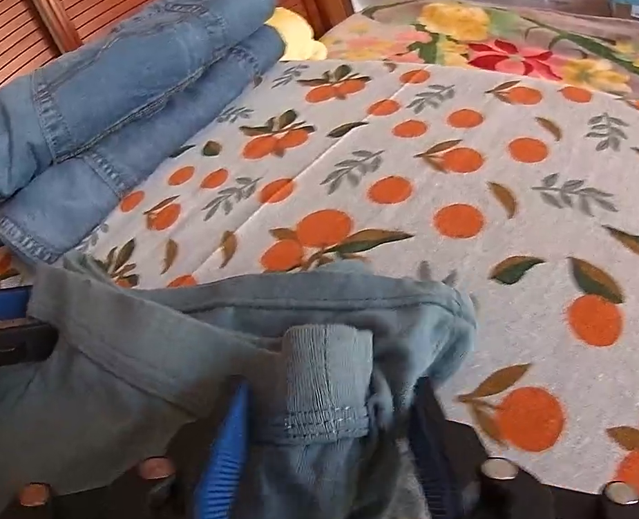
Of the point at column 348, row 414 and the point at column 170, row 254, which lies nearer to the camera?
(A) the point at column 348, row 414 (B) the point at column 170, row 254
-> (A)
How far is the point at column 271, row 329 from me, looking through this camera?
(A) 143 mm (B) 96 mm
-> (A)
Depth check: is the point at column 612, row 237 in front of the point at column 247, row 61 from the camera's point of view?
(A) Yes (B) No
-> (A)
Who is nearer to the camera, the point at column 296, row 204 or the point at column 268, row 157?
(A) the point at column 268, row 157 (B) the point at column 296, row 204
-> (B)
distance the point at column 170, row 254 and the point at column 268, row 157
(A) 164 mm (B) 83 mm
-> (B)
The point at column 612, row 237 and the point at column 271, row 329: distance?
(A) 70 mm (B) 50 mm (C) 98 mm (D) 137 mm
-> (D)
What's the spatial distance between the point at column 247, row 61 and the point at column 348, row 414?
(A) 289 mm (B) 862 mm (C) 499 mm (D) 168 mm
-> (A)
